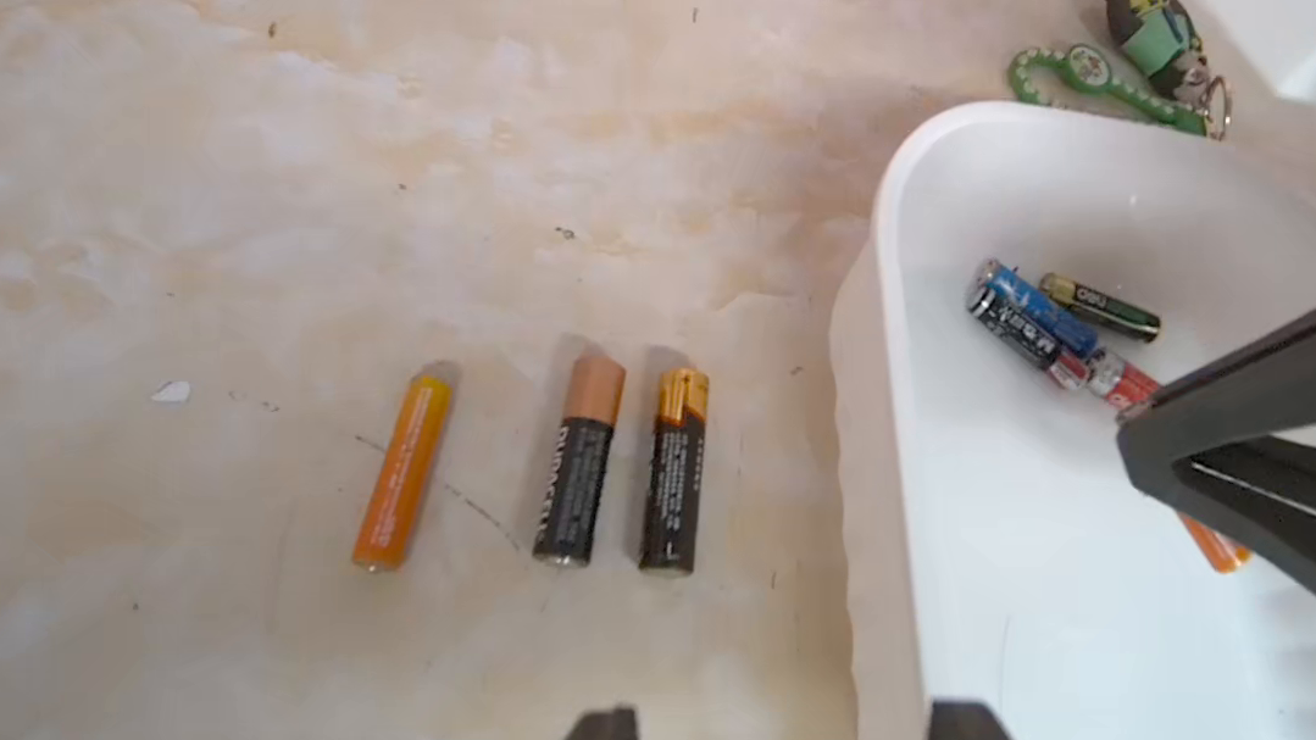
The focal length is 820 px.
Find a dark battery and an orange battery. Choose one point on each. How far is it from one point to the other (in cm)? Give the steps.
Dark battery: pixel (673, 498), depth ≈ 20.7 cm
Orange battery: pixel (381, 549), depth ≈ 18.6 cm
Difference across the image ≈ 6.4 cm
Depth difference = 20.7 − 18.6 = 2.1 cm
Straight-line distance = √(difference across the image² + depth difference²) = √(6.4² + 2.1²) = 6.7 cm
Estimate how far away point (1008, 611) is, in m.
0.235
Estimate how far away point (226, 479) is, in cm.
19.1
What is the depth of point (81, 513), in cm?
17.9
